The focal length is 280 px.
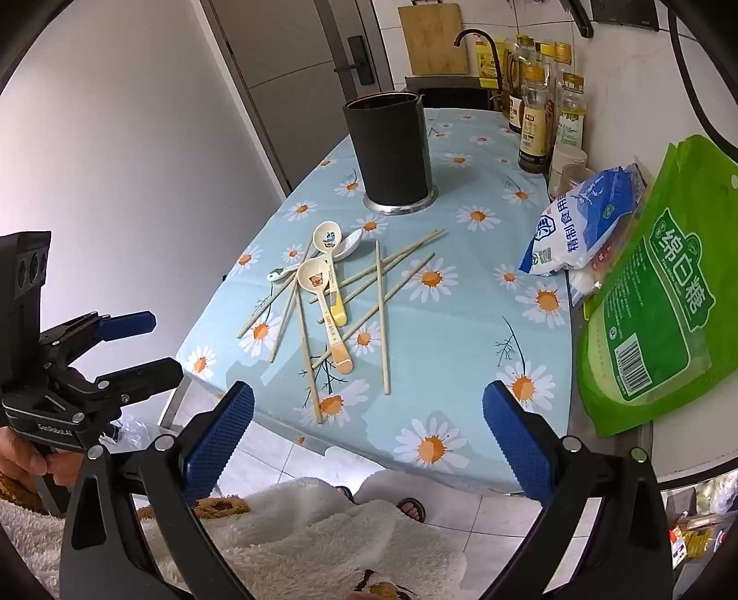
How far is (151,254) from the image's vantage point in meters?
1.082

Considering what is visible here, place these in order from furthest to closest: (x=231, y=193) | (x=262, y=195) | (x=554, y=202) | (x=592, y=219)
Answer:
(x=262, y=195) → (x=231, y=193) → (x=554, y=202) → (x=592, y=219)

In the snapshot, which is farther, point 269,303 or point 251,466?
point 251,466

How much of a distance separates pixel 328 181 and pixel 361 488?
1.048m

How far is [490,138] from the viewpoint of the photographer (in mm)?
514

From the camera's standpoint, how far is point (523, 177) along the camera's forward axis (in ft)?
1.311

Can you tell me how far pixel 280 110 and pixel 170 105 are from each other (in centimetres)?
65.6

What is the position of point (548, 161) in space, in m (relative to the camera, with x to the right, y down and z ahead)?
(0.325, -0.258, 0.379)

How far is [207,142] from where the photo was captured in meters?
1.215

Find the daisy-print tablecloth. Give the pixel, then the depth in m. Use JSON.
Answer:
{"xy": [461, 350], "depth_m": 0.257}

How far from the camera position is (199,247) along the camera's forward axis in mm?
1369

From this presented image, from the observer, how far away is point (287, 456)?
109.4 cm

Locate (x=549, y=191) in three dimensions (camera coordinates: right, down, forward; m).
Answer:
(0.282, -0.178, 0.345)

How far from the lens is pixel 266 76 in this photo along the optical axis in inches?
44.27

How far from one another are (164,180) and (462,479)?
62.67 inches

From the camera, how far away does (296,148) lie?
153.2cm

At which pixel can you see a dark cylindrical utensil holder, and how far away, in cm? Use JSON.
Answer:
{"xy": [392, 147], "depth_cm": 32.1}

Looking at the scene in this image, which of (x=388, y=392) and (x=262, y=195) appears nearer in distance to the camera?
(x=388, y=392)

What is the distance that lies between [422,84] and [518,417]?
135.6 cm
